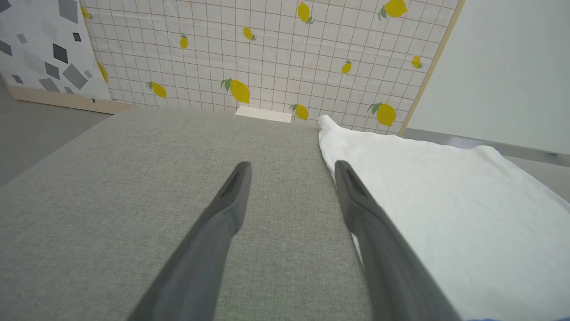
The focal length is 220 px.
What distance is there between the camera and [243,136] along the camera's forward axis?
0.335m

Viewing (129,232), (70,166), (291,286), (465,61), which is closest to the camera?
(291,286)

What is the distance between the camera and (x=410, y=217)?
230 millimetres

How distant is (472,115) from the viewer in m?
1.016

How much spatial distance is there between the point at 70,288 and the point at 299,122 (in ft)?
2.776

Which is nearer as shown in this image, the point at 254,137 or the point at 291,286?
the point at 291,286

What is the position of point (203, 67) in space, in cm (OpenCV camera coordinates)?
(-30.5, -33.0, 83.3)

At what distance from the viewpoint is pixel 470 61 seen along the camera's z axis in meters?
0.878

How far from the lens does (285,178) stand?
0.262 meters

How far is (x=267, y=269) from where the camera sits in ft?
0.566

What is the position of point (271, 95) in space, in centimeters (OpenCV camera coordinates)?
(-4.6, -23.4, 87.4)

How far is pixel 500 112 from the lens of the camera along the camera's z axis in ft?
3.251

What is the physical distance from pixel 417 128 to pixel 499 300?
1.067 metres

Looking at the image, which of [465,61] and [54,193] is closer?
[54,193]

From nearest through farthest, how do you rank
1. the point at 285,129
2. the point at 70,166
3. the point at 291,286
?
the point at 291,286 → the point at 70,166 → the point at 285,129

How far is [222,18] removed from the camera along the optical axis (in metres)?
0.727

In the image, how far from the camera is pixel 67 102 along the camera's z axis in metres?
0.991

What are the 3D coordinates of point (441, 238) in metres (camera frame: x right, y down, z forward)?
(0.157, 0.084, 0.211)

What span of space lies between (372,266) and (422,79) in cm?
90.7

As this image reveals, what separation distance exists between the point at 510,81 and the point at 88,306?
1.425m

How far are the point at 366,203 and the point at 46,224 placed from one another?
10.52 inches

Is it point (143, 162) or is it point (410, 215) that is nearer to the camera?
point (410, 215)

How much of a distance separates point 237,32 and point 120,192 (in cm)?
70.0
